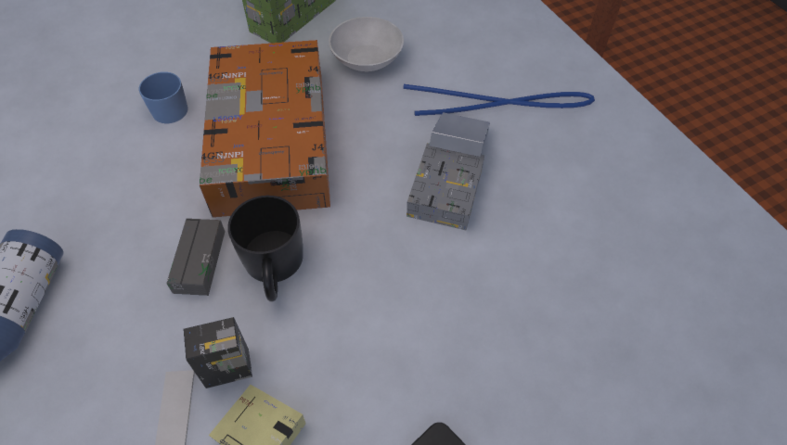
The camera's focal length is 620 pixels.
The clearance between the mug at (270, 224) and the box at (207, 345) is 43 millimeters.
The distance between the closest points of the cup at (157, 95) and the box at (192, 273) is 173 millimeters.
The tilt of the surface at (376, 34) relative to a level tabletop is 48°.
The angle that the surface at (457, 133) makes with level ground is 25°.
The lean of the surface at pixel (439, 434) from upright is 90°.
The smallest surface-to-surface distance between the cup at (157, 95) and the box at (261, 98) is 38 millimeters.
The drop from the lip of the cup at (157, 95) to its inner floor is 41 millimeters.
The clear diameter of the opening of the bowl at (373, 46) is 97 millimeters.
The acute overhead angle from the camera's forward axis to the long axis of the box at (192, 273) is 3°.
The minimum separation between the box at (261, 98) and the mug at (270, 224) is 24 millimeters.
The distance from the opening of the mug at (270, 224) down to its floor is 59 millimeters.
